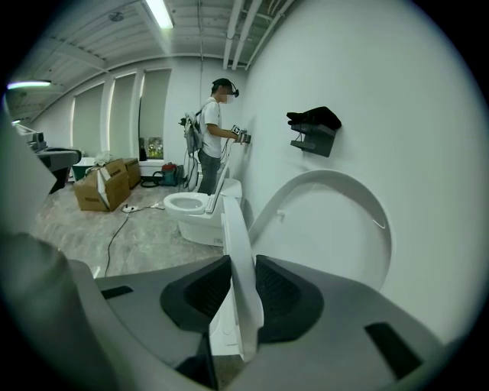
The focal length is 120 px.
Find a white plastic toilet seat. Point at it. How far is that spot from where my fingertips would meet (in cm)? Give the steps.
Where the fingertips would meet: at (237, 251), depth ≈ 10.7 cm
White plastic toilet seat: at (182, 202), depth ≈ 108.6 cm
Forward = object depth − fingertip depth = 108.6 − 10.7 = 97.9 cm
Right of the fingertips ≈ -62.6 cm
Down from the fingertips ≈ 0.4 cm
Distance = √(forward² + right² + down²) = √(97.9² + (-62.6)² + 0.4²) = 116.2 cm
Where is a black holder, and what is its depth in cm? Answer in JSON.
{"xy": [318, 141], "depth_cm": 39.0}
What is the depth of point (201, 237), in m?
1.084
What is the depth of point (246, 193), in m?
1.351
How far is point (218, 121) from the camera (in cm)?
101.8
